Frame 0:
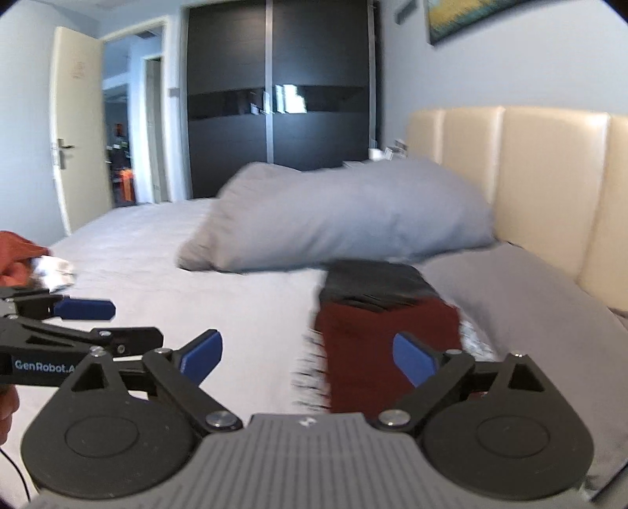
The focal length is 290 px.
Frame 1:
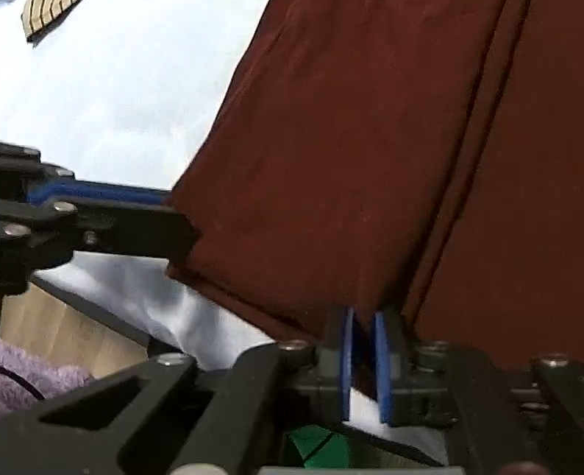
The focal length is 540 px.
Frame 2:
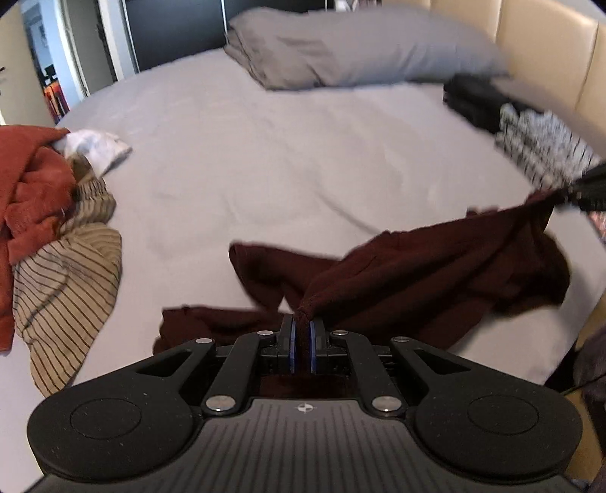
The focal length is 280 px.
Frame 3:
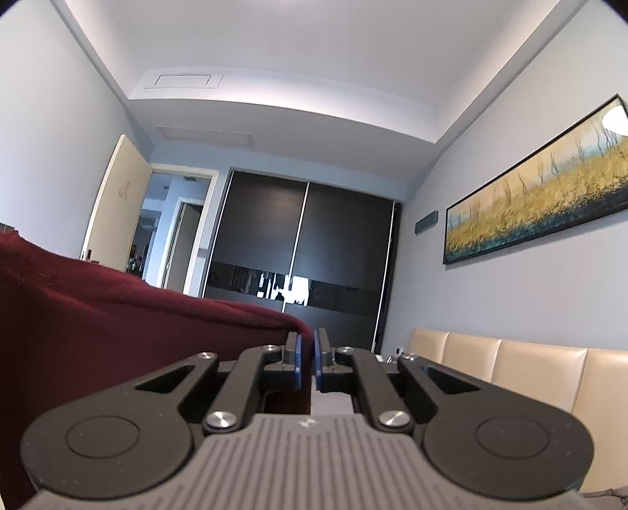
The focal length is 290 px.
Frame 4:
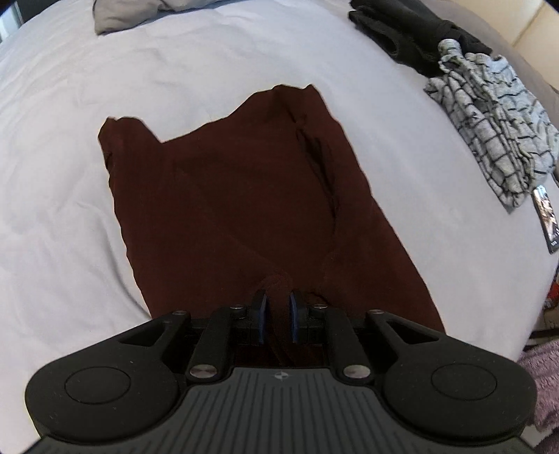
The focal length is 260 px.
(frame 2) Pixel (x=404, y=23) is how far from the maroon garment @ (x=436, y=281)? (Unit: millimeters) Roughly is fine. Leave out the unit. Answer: 896
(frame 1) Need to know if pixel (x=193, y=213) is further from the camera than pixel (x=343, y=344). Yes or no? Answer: Yes.
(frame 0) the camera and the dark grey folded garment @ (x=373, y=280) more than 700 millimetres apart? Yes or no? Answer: No.
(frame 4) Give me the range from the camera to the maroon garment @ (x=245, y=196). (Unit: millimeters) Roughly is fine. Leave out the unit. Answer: 194
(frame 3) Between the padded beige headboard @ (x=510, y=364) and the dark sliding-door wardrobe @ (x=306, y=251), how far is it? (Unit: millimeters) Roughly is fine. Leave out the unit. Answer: 2149
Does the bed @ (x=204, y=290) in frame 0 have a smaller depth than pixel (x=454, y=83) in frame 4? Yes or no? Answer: No.
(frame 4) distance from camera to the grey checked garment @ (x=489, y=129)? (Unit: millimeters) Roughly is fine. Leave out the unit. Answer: 232
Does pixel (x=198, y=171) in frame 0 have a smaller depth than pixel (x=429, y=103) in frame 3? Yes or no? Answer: No.
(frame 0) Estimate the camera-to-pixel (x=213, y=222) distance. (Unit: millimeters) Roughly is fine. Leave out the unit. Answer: 943
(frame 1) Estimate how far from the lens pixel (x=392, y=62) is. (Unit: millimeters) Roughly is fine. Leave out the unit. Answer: 192
